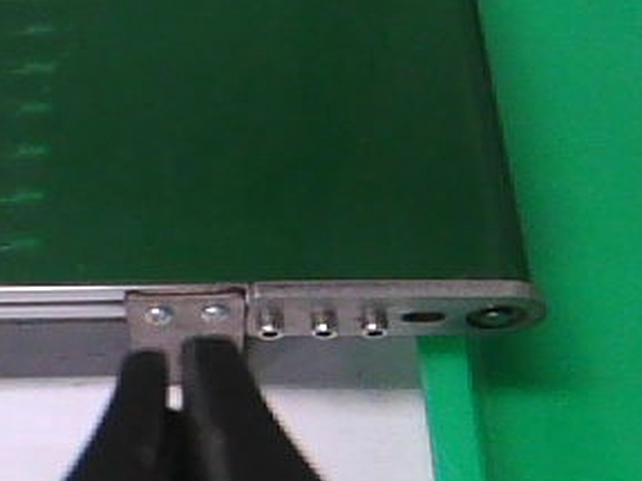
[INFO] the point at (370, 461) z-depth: 356 millimetres.
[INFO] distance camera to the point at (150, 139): 320 millimetres.
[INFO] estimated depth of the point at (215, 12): 342 millimetres.
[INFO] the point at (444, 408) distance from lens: 334 millimetres.
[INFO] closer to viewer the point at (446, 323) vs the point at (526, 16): The point at (446, 323).
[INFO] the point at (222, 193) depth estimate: 314 millimetres.
